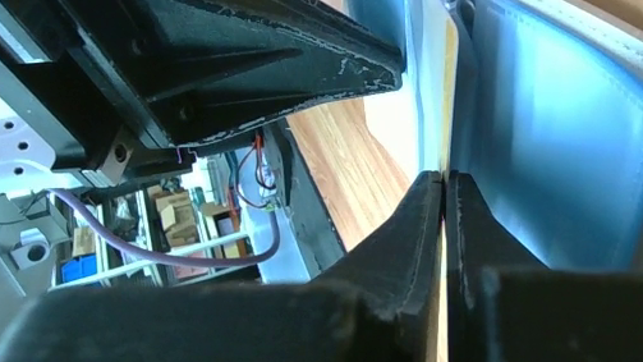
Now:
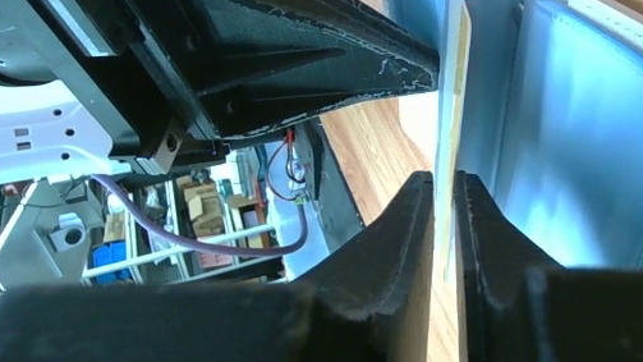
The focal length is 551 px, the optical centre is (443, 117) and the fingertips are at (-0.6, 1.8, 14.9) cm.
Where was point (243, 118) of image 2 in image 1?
[198, 124]
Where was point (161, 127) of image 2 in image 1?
[108, 136]
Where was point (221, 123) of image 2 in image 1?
[174, 130]
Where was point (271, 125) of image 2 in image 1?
[228, 131]
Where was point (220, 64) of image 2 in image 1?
[170, 68]
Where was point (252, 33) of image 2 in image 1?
[203, 35]
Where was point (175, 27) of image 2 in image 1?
[118, 30]
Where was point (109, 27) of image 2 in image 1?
[42, 31]
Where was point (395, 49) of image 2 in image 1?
[355, 47]
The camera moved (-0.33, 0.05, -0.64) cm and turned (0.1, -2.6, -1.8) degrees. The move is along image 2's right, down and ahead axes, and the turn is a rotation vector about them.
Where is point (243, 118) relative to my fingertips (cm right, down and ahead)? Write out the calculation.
In image 1: (198, 124)
Lens distortion: small
With the camera's turn undone = (198, 124) rotated by (-0.1, 2.6, 1.8) degrees = (227, 118)
Disparity in x = 227 − 243 = -16 px
Pixels from centre = 227 − 443 = -216 px
Depth = (focal length × move right − pixels from centre × move ahead) ÷ disparity = (551 × (-0.33) − (-216) × (-0.64)) ÷ (-16) = (-181.83 − 138.24) ÷ (-16) = -320.07 ÷ (-16) = 20.0 cm
Right of the camera = (x − centre x) × depth ÷ focal length = (243 − 443) × 20.0 ÷ 551 = -7.3 cm
Down from the camera = (y − centre y) × depth ÷ focal length = (118 − 117) × 20.0 ÷ 551 = 0.0 cm
Offset = (right, down, depth) − fingertips = (-7.3, 0.0, 20.0) − (-0.6, 1.8, 14.9) = (-6.7, -1.8, 5.1) cm
Is that point where the fingertips would close? no
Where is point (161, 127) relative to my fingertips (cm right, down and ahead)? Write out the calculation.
In image 1: (108, 136)
Lens distortion: small, but there's too little parallax to triangulate reliably
Estimated depth ≈ 18.0 cm
Right of the camera = (x − centre x) × depth ÷ focal length = (161 − 443) × 18.0 ÷ 551 = -9.2 cm
Down from the camera = (y − centre y) × depth ÷ focal length = (127 − 117) × 18.0 ÷ 551 = 0.3 cm
Offset = (right, down, depth) − fingertips = (-9.2, 0.3, 18.0) − (-0.6, 1.8, 14.9) = (-8.6, -1.5, 3.1) cm
Is that point where the fingertips would close? no
